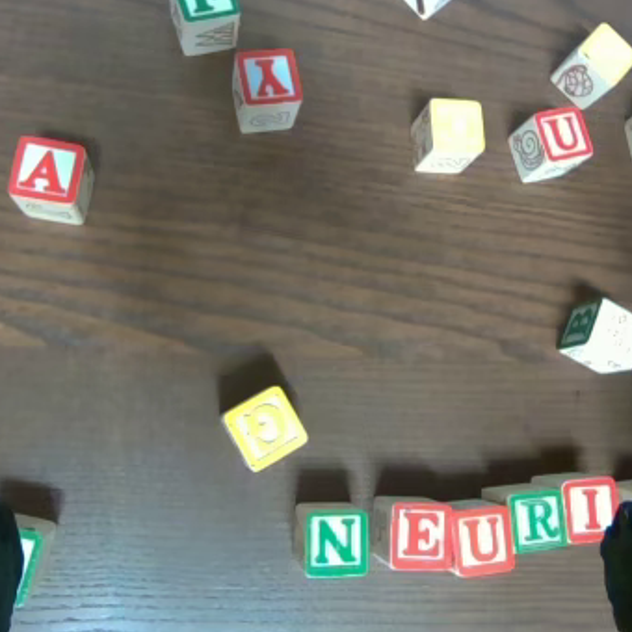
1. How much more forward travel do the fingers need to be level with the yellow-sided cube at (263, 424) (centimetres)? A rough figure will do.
16 cm more.
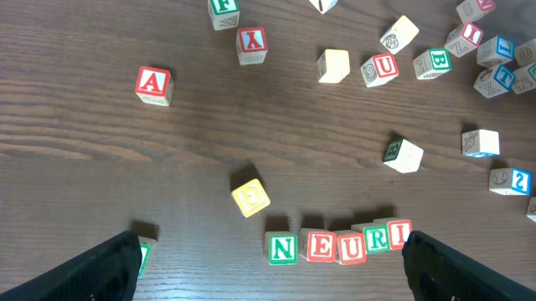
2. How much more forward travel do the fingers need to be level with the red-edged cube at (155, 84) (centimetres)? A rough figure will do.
21 cm more.
